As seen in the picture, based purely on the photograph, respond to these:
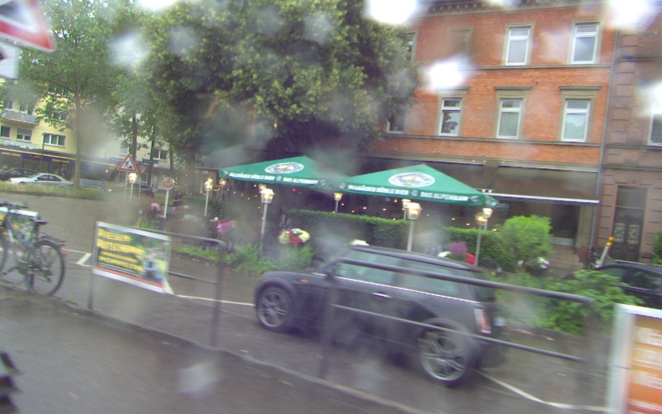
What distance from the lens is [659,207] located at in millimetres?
21299

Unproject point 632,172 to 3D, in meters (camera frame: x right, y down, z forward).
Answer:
(12.87, -1.42, 21.72)

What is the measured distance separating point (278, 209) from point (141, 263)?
1828 centimetres

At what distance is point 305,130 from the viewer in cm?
2063

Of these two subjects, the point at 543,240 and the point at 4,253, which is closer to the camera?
the point at 4,253

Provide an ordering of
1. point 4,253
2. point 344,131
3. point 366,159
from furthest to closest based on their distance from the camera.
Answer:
point 366,159 → point 344,131 → point 4,253

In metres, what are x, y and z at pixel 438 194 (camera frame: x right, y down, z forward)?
(2.71, -0.31, 12.55)

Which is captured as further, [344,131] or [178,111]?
[178,111]

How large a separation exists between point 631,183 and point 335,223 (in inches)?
509

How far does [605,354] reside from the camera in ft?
30.5

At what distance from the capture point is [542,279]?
11.8 m

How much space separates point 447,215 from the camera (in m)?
24.8

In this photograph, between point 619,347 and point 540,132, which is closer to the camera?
point 619,347

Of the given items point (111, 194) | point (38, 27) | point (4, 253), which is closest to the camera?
point (38, 27)

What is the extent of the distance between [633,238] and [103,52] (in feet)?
78.0

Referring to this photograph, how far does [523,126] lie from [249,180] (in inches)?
583

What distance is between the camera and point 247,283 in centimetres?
1305

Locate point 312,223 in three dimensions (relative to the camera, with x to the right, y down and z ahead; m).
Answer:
(-0.83, 0.68, 20.13)

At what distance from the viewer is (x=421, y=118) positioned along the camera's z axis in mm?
25659

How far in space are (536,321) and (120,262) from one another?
8.26 metres

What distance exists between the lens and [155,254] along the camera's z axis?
17.0 feet

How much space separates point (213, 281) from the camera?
1071 centimetres

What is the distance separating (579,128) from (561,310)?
15361mm
